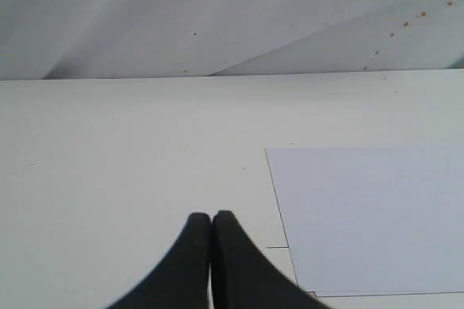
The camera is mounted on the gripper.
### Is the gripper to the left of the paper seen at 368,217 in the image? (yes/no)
yes

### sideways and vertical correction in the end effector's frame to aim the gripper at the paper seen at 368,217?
15.7 cm right, then 12.6 cm down

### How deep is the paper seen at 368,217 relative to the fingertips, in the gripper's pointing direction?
around 24.2 cm

